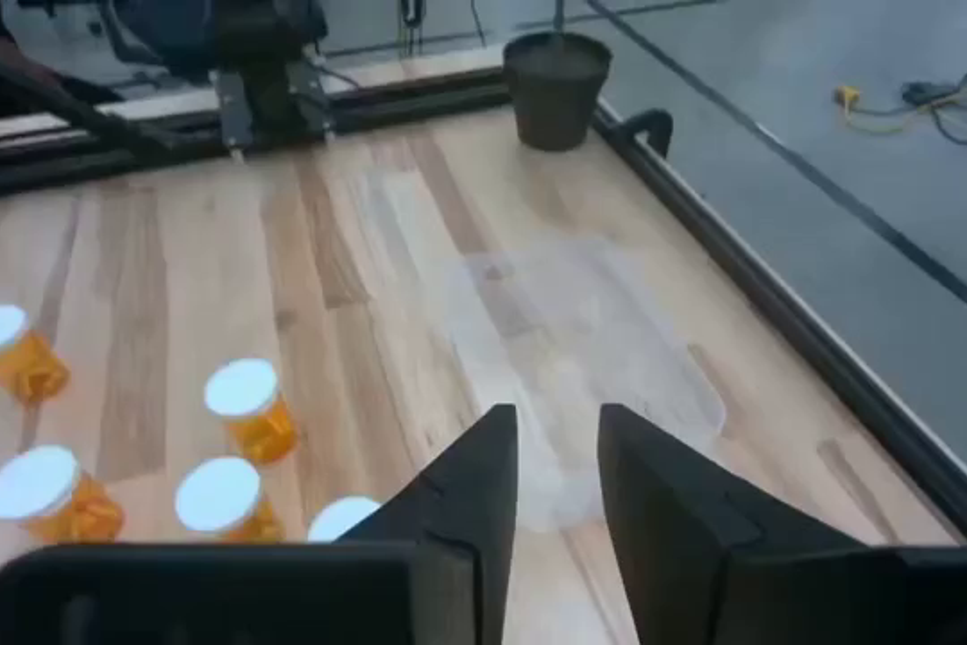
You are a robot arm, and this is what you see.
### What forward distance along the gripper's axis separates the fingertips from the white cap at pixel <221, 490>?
That'd be 17.6 centimeters.

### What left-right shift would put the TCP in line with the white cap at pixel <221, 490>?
17.0 centimeters left, roughly.

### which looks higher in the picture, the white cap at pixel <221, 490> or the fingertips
The fingertips are higher in the picture.

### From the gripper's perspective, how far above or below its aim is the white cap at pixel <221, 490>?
14.5 centimeters down.

